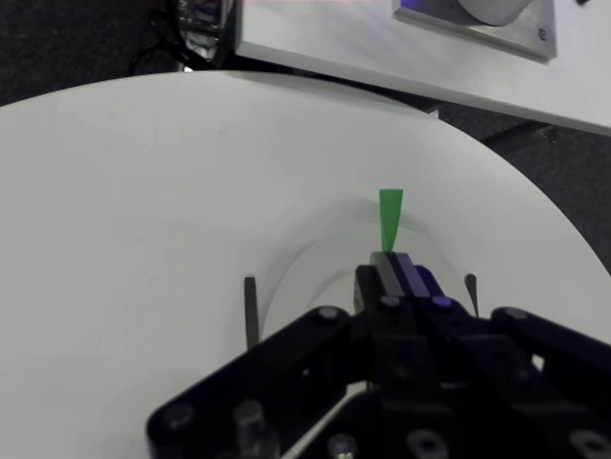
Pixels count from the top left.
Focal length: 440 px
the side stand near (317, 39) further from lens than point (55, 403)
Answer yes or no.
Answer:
yes
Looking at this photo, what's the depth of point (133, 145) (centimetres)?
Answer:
Estimated at 39.4 cm.
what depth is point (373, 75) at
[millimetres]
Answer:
Around 482 mm.
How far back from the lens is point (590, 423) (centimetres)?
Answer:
Its depth is about 7.5 cm.
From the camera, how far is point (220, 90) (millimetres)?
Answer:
433 mm, roughly.
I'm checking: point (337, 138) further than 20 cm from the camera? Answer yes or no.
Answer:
yes
